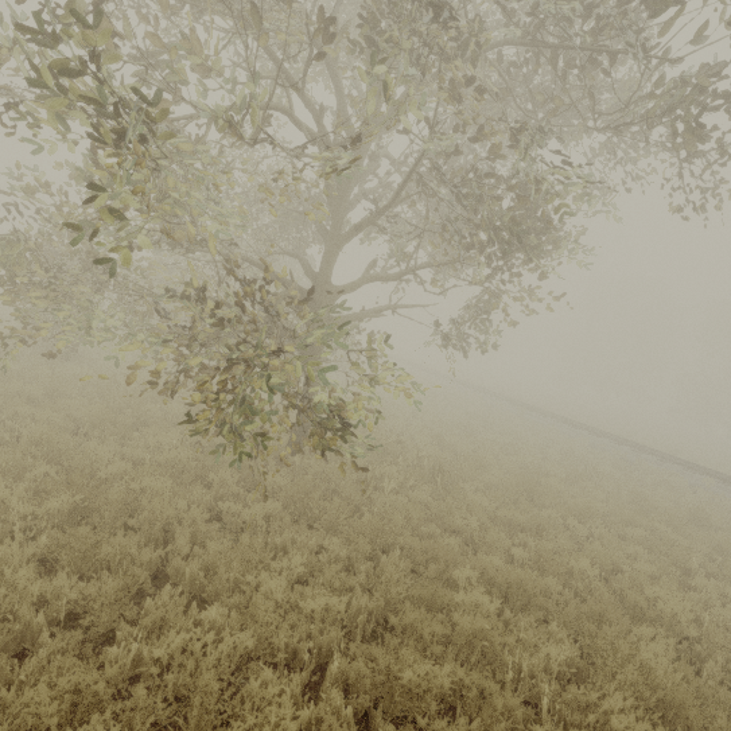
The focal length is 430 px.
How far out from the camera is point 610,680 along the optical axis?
16.2ft

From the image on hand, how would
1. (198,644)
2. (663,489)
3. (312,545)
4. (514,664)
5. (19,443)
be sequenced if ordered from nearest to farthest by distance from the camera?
(198,644)
(514,664)
(312,545)
(19,443)
(663,489)

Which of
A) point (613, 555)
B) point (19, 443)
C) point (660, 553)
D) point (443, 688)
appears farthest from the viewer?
point (660, 553)

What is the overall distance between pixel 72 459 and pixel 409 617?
6.48 meters

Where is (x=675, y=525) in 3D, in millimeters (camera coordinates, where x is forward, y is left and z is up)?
(11173, -8121, -4207)

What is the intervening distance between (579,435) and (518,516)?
16.7 m

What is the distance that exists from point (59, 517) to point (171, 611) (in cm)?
233

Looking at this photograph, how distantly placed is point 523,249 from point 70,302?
29.4 feet

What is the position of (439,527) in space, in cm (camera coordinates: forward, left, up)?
(873, -151, -329)

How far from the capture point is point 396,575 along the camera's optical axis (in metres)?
5.69

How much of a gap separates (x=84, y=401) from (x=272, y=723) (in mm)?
9468

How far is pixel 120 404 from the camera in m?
10.5

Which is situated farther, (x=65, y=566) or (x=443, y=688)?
(x=65, y=566)

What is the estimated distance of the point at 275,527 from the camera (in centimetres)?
671

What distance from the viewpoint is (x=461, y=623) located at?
5.10 metres

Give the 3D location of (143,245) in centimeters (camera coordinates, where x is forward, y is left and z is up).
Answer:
(421, 215, 116)

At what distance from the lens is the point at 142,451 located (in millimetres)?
8173

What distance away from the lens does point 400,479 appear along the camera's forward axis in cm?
960

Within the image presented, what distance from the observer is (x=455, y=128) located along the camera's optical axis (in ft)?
21.5

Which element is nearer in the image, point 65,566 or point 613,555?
point 65,566

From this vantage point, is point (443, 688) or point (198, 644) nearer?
point (198, 644)
